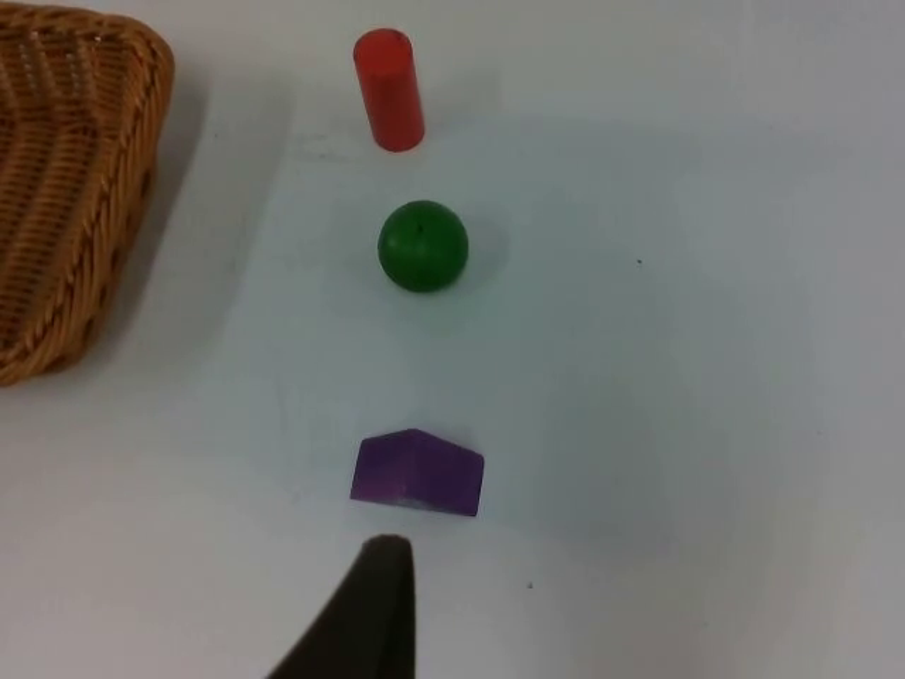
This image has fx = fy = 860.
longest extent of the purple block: 5.7 centimeters
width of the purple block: 3.2 centimeters
